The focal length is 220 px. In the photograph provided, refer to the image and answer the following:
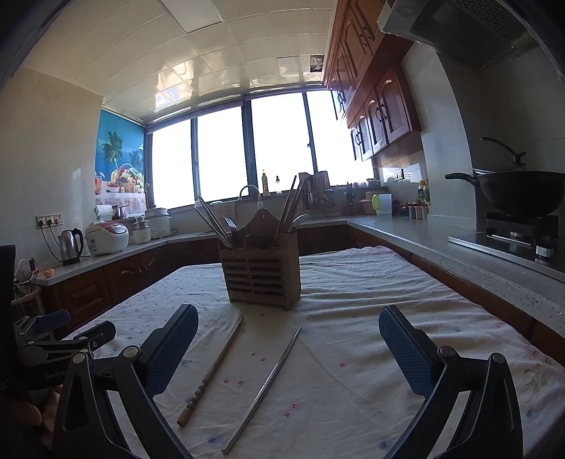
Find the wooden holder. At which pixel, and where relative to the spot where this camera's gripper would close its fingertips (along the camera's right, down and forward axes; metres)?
(261, 272), offset (-0.046, 0.016, 0.252)

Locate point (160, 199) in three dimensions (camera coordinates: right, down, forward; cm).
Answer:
(-150.9, -51.4, 224.5)

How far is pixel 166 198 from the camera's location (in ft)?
7.35

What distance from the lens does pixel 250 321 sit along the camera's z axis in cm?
34.4

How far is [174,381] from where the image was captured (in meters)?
0.19

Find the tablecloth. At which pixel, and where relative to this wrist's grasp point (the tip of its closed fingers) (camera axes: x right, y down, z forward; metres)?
(388, 282), offset (0.214, 0.049, 0.292)

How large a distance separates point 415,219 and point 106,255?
6.208ft

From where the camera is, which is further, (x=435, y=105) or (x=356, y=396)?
(x=435, y=105)

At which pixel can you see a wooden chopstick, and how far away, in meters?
(211,370), 0.212 meters

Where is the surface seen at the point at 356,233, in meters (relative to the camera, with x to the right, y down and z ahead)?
(0.396, -0.053, 1.209)

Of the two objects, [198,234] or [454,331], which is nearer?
[454,331]

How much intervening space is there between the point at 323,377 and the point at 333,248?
1.32 m

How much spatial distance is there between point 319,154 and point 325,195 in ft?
2.00

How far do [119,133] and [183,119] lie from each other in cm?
78.7

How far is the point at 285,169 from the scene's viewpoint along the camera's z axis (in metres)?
2.13

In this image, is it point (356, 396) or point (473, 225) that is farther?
point (473, 225)

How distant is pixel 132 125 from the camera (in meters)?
1.78

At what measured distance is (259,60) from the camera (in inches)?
54.44

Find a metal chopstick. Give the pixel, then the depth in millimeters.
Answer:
[263, 388], 185 millimeters

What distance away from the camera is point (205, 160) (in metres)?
2.17

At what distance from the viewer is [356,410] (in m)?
0.14
